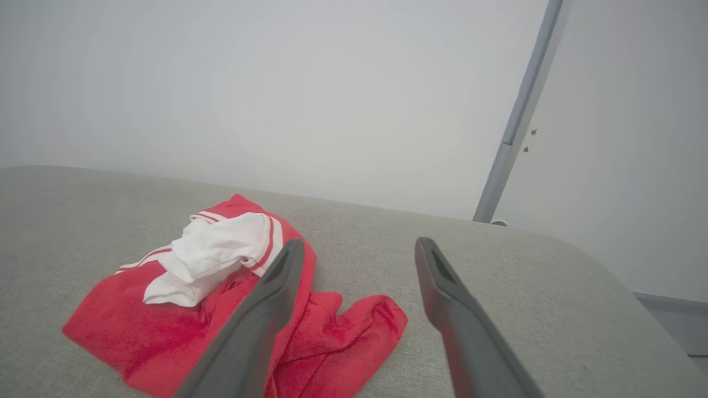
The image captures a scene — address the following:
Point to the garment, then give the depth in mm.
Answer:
(166, 326), 185 mm

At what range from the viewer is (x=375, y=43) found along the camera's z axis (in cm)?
46.2

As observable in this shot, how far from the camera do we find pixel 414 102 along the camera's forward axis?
49.5 cm

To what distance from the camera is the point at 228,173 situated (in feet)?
1.92

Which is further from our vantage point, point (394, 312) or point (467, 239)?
point (467, 239)

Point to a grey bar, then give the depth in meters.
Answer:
[517, 116], 0.530 meters

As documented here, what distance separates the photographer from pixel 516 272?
1.061 feet

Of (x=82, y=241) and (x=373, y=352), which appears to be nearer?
(x=373, y=352)

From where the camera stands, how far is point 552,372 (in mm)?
215

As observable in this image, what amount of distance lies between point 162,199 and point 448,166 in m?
0.49

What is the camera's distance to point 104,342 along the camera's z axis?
173 millimetres

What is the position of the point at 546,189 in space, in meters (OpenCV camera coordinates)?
(0.424, -0.017, 0.591)

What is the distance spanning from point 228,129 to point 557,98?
64.6cm

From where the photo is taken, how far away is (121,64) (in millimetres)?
505

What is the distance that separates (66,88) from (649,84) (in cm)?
116.5

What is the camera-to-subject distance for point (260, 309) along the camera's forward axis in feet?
0.25

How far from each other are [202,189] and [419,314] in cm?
38.5

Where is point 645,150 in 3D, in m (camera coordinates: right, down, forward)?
(0.604, -0.096, 0.537)

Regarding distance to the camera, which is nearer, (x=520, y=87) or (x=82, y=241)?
(x=82, y=241)
